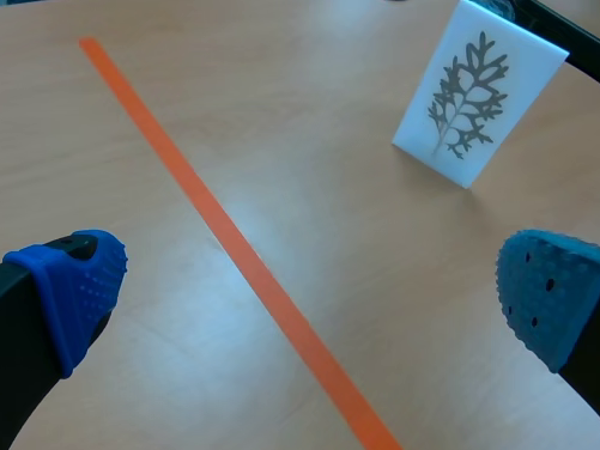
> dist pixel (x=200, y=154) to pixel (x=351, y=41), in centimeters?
about 30.4 centimeters
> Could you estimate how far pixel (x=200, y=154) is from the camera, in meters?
about 0.430 meters
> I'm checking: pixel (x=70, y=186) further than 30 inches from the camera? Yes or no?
no
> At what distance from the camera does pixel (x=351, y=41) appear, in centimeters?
about 62.1 centimeters
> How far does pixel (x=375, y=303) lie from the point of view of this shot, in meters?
about 0.366 meters
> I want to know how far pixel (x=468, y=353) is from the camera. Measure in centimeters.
about 35.5 centimeters
